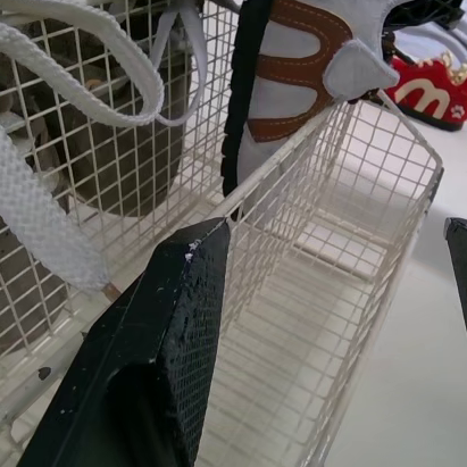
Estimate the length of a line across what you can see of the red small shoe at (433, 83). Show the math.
Physical size: about 8.2 cm
Opposite edges: (420, 119), (445, 53)
Apparent size = sqrt((445 - 420)^2 + (119 - 53)^2) = 71 px
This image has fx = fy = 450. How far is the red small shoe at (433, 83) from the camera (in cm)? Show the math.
Depth = focal length * physical size / apparent size = 450 * 8.2 / 71 = 52.0 cm
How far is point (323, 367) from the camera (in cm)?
27.1
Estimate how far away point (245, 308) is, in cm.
29.4
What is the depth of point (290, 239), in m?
0.333
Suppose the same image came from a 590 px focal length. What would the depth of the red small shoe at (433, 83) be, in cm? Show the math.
Depth = focal length * physical size / apparent size = 590 * 8.2 / 71 = 68.1 cm
